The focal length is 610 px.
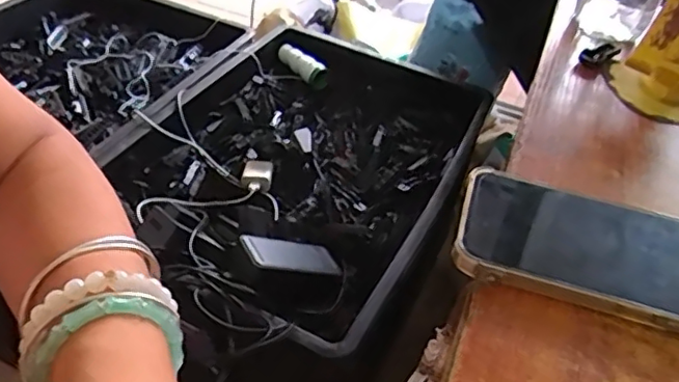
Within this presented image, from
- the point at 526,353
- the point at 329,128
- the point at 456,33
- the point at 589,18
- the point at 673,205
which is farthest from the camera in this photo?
the point at 456,33

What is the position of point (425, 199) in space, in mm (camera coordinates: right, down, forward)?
(122, 13, 861)

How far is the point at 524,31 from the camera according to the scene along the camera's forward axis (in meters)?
0.986

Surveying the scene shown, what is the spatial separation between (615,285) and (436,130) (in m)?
0.752

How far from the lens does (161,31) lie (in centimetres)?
110.2

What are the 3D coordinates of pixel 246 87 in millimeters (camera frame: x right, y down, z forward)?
(-156, -174, 1019)

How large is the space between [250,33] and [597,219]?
0.856m

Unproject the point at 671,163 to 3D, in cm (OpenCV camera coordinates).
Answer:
(23.0, -1.9, 42.1)

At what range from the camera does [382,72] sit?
1.074m

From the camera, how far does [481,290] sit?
31.0 cm

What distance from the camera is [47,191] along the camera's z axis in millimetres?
262

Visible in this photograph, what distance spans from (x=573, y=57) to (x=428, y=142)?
46.0 centimetres

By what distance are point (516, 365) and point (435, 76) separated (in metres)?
0.837

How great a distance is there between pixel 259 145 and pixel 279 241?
0.239 metres

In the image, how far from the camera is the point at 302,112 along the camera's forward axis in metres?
0.997

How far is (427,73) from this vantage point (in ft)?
3.490

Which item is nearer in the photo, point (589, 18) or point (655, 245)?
point (655, 245)

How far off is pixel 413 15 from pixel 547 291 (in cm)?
122.1

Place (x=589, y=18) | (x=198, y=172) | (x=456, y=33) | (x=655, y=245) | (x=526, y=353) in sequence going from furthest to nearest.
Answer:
1. (x=456, y=33)
2. (x=198, y=172)
3. (x=589, y=18)
4. (x=655, y=245)
5. (x=526, y=353)

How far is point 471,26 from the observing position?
1.075 meters

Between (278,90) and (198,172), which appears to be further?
(278,90)

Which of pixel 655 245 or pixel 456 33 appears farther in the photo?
pixel 456 33

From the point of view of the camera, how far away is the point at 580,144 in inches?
16.76
